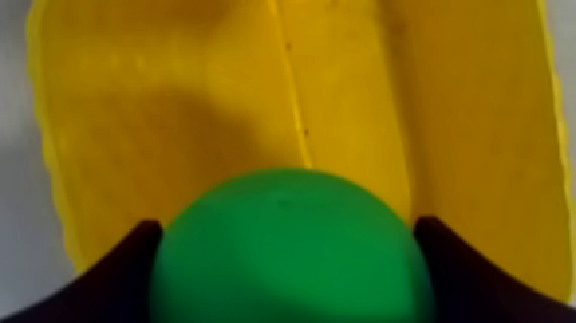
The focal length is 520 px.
What's the length of the vector from the basket near (474, 87) to the point at (200, 152)?
Answer: 13.9 cm
Distance of the basket near (474, 87) from the lens?
Answer: 21.4 cm
How much distance separates the camera from the point at (52, 47)?
Answer: 17.8 cm
So how far away from us is the point at (399, 144) in this picture?
Answer: 26.6 cm
Work out how far the point at (162, 66) is from the camera's viewpoint.
Answer: 24.6 cm
What's the distance from my viewpoint to the point at (42, 20)?
Answer: 16.8 cm
